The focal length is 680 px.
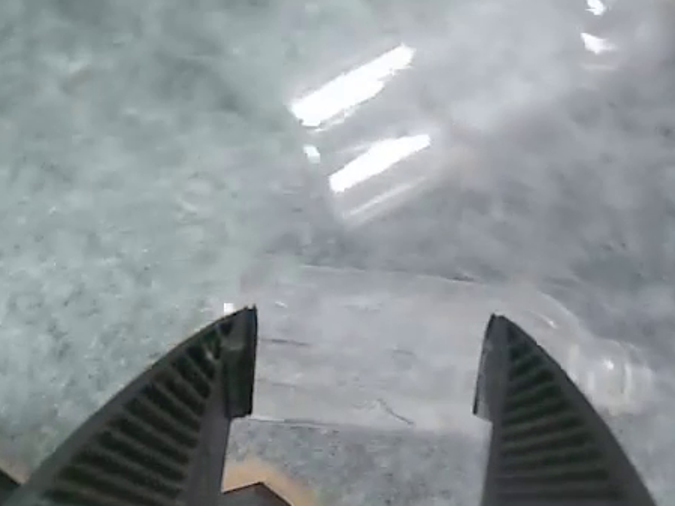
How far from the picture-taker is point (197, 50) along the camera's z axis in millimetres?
185

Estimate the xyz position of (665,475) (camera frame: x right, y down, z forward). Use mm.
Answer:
(101, 68, 213)

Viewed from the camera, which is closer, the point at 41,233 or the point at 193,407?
the point at 193,407

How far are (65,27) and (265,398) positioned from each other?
122 mm

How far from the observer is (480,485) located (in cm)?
21.6

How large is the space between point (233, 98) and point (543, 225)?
9.6 centimetres

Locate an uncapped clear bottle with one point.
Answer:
[396,353]

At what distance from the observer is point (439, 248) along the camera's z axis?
19.8 cm

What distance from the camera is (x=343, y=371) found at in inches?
8.18

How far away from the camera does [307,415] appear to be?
212 mm

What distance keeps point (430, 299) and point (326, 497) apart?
73 mm

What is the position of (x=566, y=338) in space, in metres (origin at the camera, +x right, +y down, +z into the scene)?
(0.068, 0.025, 0.203)

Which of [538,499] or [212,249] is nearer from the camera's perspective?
[538,499]

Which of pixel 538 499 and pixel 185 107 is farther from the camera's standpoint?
pixel 185 107

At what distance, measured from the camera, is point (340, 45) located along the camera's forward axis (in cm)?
18.5

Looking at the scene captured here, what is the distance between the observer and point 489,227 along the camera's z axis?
7.70 inches

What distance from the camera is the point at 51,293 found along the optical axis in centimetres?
20.3

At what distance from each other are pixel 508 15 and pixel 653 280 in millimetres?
87
